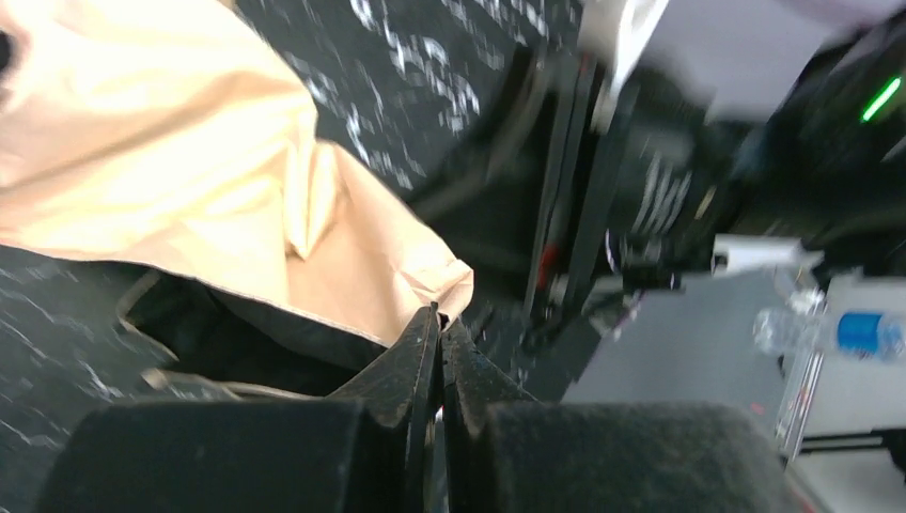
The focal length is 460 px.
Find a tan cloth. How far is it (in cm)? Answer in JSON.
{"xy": [171, 173], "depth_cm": 18.8}
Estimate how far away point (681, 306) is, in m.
0.589
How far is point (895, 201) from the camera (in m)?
0.139
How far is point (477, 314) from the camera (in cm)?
43.2
